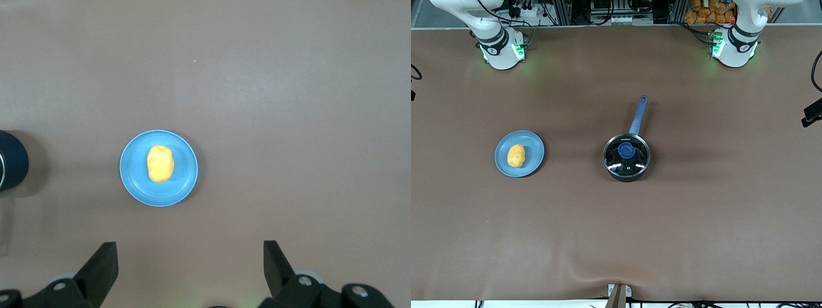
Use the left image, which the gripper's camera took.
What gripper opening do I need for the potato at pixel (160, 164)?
6.4 centimeters

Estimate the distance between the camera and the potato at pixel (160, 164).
59.1 centimeters

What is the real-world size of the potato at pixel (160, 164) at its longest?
9.1 centimeters

